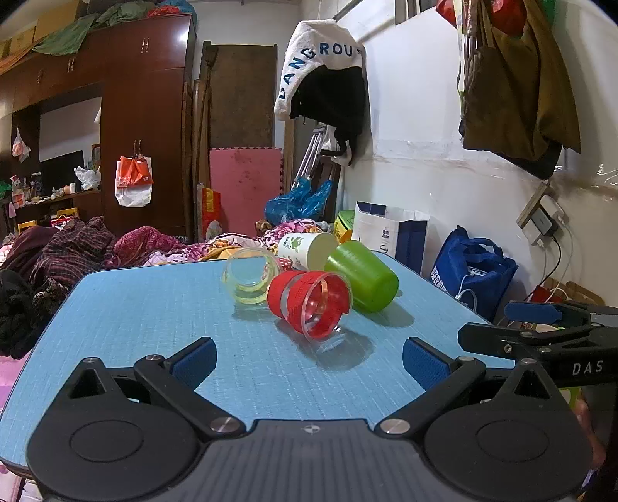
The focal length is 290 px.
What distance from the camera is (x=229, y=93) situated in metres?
2.451

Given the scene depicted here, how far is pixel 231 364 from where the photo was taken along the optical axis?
26.0 centimetres

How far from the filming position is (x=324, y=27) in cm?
109.5

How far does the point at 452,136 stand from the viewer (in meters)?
0.807

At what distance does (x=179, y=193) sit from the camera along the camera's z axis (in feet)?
7.439

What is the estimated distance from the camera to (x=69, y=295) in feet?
1.101

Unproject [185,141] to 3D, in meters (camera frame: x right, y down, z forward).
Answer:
(-1.118, -1.204, 2.239)

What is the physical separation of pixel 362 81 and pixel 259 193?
1836mm

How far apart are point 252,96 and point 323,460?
3.184 metres

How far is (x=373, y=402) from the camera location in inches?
8.90

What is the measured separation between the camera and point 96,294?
1.142 feet

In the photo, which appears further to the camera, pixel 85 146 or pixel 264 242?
pixel 85 146

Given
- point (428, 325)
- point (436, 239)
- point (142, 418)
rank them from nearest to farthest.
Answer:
1. point (142, 418)
2. point (428, 325)
3. point (436, 239)

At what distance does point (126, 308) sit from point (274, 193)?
2.786 meters

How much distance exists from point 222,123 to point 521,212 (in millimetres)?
2801

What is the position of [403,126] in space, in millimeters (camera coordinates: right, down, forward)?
(404, -635, 1069)

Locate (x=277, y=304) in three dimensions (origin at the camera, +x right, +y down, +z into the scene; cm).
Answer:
(-3.3, 3.1, 30.0)

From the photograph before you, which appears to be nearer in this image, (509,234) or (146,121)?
(509,234)

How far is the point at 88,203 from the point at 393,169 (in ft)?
8.267

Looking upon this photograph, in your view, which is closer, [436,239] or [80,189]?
[436,239]

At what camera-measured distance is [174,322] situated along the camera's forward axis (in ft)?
1.023

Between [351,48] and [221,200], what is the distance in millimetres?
1999

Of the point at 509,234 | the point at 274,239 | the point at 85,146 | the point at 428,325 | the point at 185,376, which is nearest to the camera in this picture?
the point at 185,376
